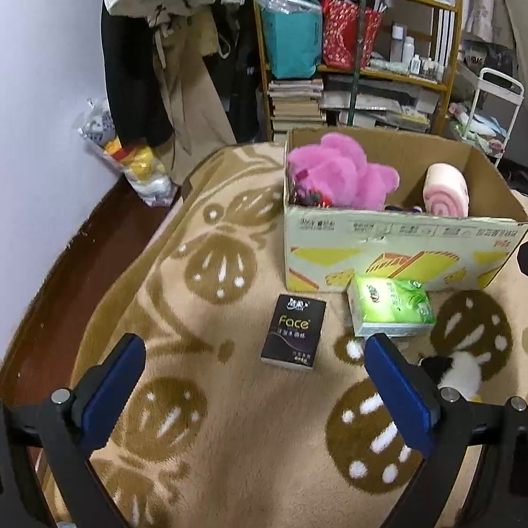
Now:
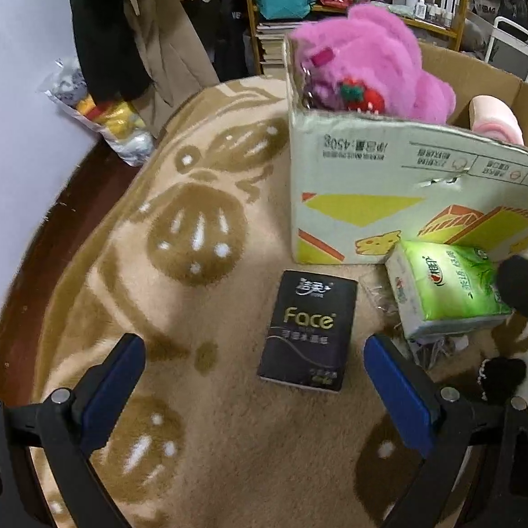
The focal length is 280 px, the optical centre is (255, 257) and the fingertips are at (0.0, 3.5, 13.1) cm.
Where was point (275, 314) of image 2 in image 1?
[273, 320]
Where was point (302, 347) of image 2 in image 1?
[289, 339]
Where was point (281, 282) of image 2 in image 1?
[278, 301]
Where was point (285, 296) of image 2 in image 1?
[279, 310]
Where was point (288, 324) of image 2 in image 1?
[280, 326]
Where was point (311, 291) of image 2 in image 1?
[296, 306]
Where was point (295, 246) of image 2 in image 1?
[288, 279]
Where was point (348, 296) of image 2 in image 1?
[319, 310]
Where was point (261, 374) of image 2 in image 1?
[262, 357]
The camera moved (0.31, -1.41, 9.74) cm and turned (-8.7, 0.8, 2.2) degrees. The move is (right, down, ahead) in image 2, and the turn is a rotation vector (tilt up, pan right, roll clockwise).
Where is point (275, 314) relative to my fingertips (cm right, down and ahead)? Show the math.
In image 1: (273, 320)
Lens distortion: small
Corrected for the turn = (273, 320) rotated by (8.7, -0.8, -2.2) degrees = (270, 276)
Shift in y = 276 − 314 = -38 px
Pixels from centre = 276 − 257 = 19 px
Depth = (focal length × move down − pixels from centre × move ahead) / shift = (280 × (-1.41) − 19 × 9.74) / (-38) = (-394.8 − 185.06) / (-38) = -579.86 / (-38) = 15.3 cm
Right of the camera = (x − centre x) × depth / focal length = (275 − 255) × 15.3 / 280 = 1.1 cm
Down from the camera = (y − centre y) × depth / focal length = (314 − 257) × 15.3 / 280 = 3.1 cm
Offset = (right, down, depth) − fingertips = (1.1, 3.1, 15.3) − (0.0, 3.5, 13.1) = (1.1, -0.4, 2.2) cm
Would the fingertips close on that exact spot? no
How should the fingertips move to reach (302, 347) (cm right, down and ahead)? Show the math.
In image 1: (289, 339)
Lens distortion: small
Corrected for the turn = (289, 339) rotated by (8.7, -0.8, -2.2) degrees = (286, 293)
Shift in y = 293 − 347 = -54 px
Pixels from centre = 293 − 257 = 36 px
Depth = (focal length × move down − pixels from centre × move ahead) / shift = (280 × (-1.41) − 36 × 9.74) / (-54) = (-394.8 − 350.64) / (-54) = -745.44 / (-54) = 13.8 cm
Right of the camera ≈ 2.4 cm
Down from the camera ≈ 4.6 cm
Offset = (right, down, depth) − fingertips = (2.4, 4.6, 13.8) − (0.0, 3.5, 13.1) = (2.4, 1.1, 0.7) cm
Would the fingertips close on that exact spot? maybe
